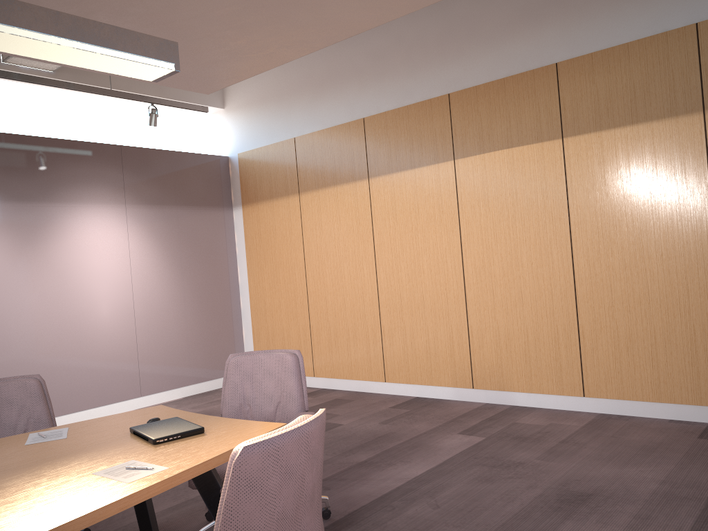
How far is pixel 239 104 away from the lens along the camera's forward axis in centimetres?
806

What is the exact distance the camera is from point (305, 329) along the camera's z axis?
7468 mm

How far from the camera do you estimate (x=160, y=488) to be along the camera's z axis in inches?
81.5

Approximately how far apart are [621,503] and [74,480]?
9.16 feet

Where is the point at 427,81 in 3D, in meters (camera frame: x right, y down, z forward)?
(0.74, -1.86, 6.18)

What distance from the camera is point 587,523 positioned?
10.4ft

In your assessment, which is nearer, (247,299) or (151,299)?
(151,299)

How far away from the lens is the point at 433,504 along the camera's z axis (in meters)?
3.58

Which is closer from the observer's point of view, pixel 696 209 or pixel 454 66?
pixel 696 209

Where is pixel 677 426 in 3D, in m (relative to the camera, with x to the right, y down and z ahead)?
(2.47, 1.23, 4.68)

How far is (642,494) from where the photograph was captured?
3480 millimetres

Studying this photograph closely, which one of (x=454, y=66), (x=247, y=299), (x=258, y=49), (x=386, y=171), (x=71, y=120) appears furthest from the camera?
(x=247, y=299)

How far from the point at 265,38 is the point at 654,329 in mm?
3754

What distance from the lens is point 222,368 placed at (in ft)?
26.1

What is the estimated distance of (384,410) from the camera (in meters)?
5.98

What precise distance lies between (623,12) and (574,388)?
315 cm

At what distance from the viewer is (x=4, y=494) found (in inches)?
81.3

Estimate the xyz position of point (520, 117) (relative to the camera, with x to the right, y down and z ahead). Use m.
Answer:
(1.51, -1.34, 5.56)

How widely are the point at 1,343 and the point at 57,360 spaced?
22.8 inches

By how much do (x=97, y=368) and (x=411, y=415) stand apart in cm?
349

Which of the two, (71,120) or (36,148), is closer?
(36,148)

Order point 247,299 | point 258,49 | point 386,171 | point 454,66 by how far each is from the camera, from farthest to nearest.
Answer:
point 247,299 > point 386,171 > point 454,66 > point 258,49

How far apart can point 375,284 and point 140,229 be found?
2.85 meters
